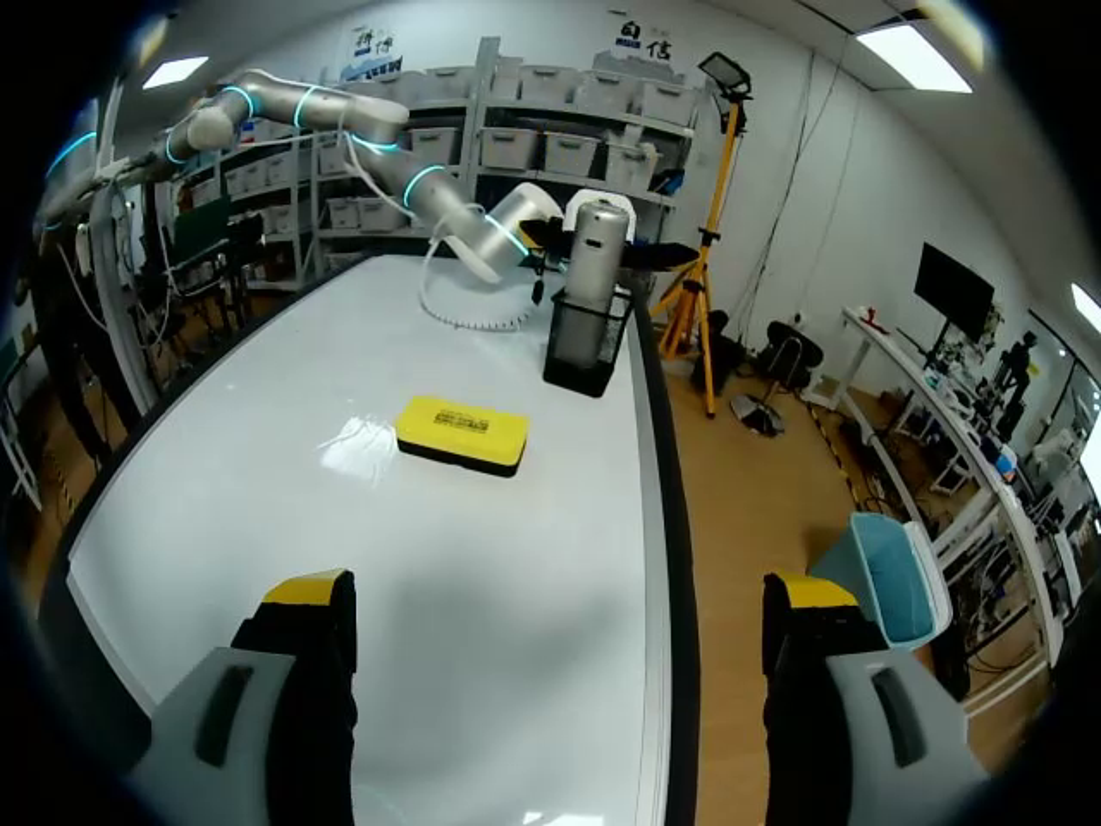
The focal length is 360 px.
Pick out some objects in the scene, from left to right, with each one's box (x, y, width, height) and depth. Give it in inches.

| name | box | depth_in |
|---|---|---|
| gray storage bin | [358, 198, 50, 34] | 69.3 |
| yellow whiteboard eraser | [396, 396, 132, 81] | 11.2 |
| gray storage bin | [409, 127, 49, 38] | 58.3 |
| gray storage bin | [480, 127, 57, 43] | 57.8 |
| black mesh pen holder | [544, 286, 87, 112] | 14.3 |
| gray storage bin | [544, 133, 56, 44] | 60.7 |
| silver cylinder | [566, 201, 64, 110] | 12.3 |
| gray storage bin | [606, 145, 53, 48] | 61.4 |

